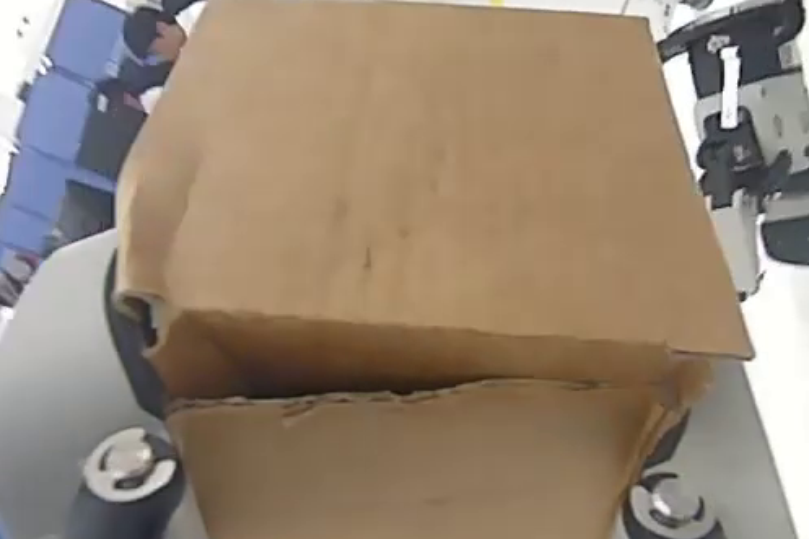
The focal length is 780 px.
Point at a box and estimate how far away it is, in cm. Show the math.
Position in the image: (425, 266)
Endpoints: (121, 291), (736, 302)
Size in pixels = √((736 − 121)² + (302 − 291)²) = 615 px
True size ≈ 7.8 cm
Depth = focal length × true size / size in pixels = 780 × 7.8 / 615 = 9.9 cm
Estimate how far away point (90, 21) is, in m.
6.192
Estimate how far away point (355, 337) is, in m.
0.097
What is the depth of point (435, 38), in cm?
13.6
